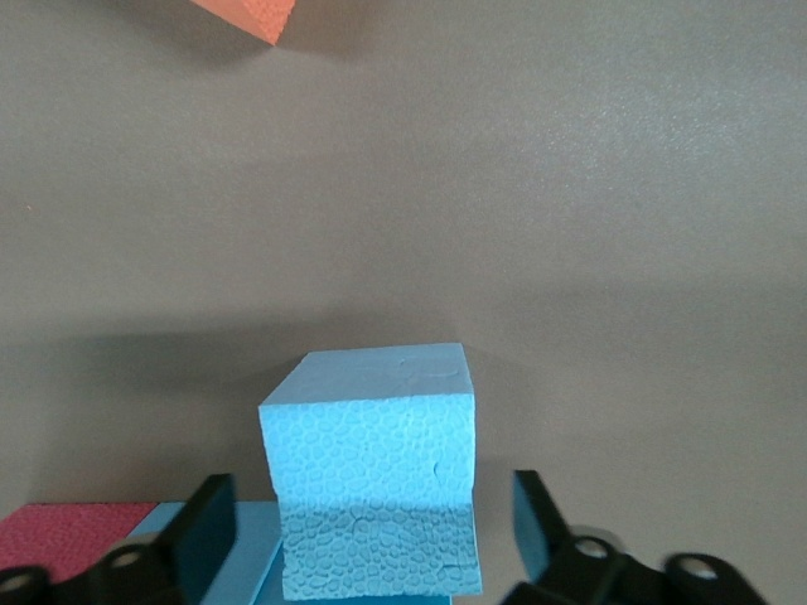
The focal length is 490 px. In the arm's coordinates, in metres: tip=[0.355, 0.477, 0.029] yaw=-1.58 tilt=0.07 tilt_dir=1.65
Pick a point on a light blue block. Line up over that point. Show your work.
Light blue block: at (371, 448)
Where the gripper would land: (374, 482)
Offset right in the picture ≈ 0.004 m
Offset up in the picture ≈ 0.026 m
Picture right, in the arm's axes = (cos(yaw), sin(yaw)) = (cos(-1.58), sin(-1.58)) = (-0.009, -1.000)
Picture up, in the arm's axes = (-sin(yaw), cos(yaw)) = (1.000, -0.009)
Move = offset right × picture right + offset up × picture up = 0.004 × (-0.009, -1.000) + 0.026 × (1.000, -0.009) = (0.026, -0.004) m
Goal = tip + move = (0.355, 0.477) + (0.026, -0.004) = (0.381, 0.473) m
Length of the move = √(0.026² + (-0.004)²) = 0.026 m
Lined up to begin with (within 0.02 m)? 0.026 ≥ 0.02, so no
